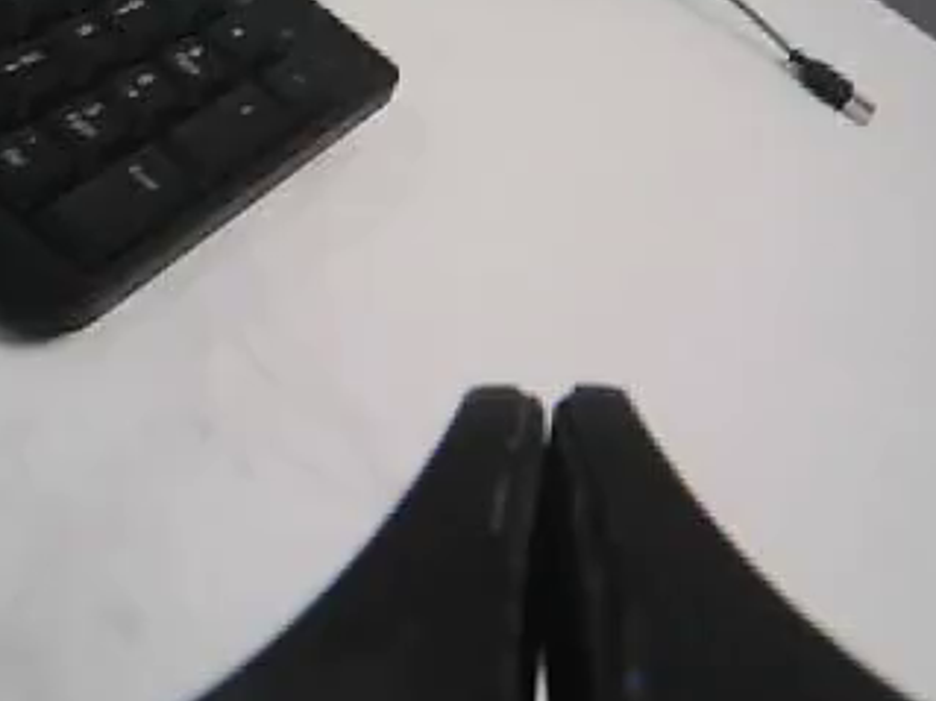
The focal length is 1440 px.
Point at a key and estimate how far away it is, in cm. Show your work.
Position in the image: (95, 221)
Endpoints: (97, 176), (135, 239)
Size in pixels = √((135 - 97)² + (239 - 176)²) = 74 px
Real size ≈ 1.7 cm
Depth = focal length × real size / size in pixels = 1440 × 1.7 / 74 = 33.1 cm
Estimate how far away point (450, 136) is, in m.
0.43
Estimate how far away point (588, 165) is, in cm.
45.4
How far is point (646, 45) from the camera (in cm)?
52.8
